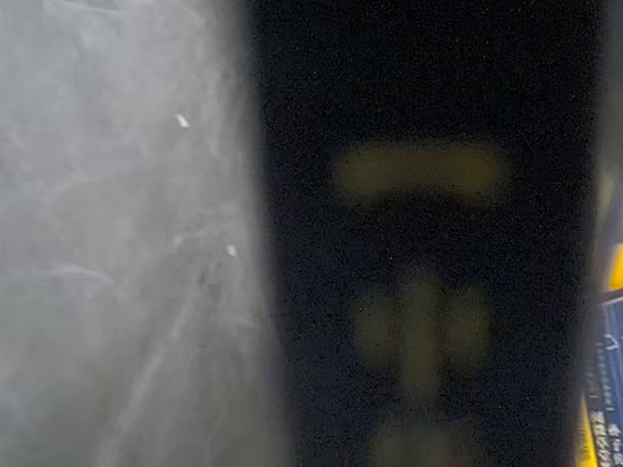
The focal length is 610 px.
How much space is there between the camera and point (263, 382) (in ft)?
0.67

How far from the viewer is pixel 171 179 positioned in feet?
0.65

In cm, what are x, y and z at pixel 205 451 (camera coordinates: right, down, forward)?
(-3.0, 6.1, 18.3)

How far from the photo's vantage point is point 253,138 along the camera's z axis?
8.96 inches

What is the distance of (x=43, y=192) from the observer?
0.560ft

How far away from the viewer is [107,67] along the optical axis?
0.635 ft

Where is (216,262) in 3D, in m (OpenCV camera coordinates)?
(-0.028, 0.010, 0.203)

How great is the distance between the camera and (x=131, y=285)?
0.593 ft

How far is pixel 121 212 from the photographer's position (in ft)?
0.60

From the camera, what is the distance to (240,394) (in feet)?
0.65

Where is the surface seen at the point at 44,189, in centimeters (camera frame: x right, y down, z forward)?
(-6.5, -0.9, 17.1)

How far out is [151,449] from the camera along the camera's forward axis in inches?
6.75
